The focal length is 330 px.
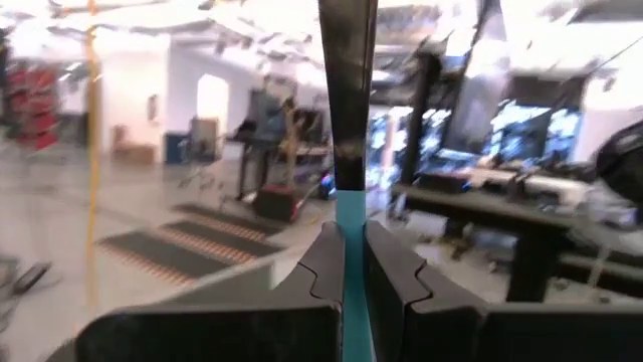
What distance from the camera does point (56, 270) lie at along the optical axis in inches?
84.66

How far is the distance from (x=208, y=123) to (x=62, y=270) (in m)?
3.264

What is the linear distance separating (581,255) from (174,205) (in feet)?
12.880

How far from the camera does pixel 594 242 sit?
70.3 cm

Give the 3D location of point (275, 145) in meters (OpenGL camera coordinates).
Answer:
(-0.596, 0.480, -4.012)

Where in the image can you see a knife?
[349,92]

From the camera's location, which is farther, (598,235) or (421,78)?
(421,78)

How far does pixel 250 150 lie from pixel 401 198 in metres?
3.318

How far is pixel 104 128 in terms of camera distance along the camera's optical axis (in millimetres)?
5253

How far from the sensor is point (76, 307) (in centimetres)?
180.1

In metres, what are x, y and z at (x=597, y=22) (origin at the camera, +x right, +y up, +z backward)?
(2.942, 1.741, -3.474)

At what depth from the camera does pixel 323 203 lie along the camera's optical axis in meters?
4.678

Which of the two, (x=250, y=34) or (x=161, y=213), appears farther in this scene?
(x=250, y=34)

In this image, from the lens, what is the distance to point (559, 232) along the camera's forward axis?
0.721m

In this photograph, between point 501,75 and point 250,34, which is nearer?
point 501,75

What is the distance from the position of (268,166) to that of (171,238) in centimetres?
161.2

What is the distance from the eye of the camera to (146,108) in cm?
515.1

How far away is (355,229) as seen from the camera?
0.329 ft
